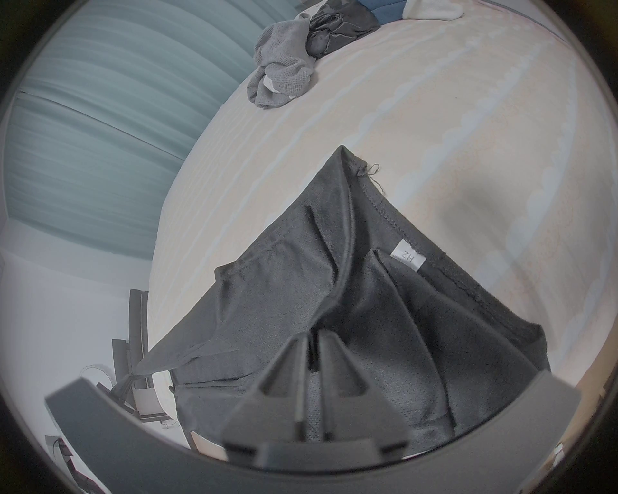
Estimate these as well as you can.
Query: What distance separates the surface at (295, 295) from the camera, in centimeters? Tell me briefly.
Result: That's 13.5 cm.
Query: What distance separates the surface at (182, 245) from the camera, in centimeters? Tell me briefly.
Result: That's 39.4 cm.
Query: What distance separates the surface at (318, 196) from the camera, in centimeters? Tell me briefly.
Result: That's 14.2 cm.
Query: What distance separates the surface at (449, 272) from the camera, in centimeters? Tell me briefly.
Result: That's 7.9 cm.
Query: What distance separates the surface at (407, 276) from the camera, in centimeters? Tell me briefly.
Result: That's 8.9 cm.
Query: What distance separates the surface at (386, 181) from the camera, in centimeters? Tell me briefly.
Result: That's 11.5 cm.
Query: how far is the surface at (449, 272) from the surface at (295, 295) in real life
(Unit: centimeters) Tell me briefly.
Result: ~11.1 cm
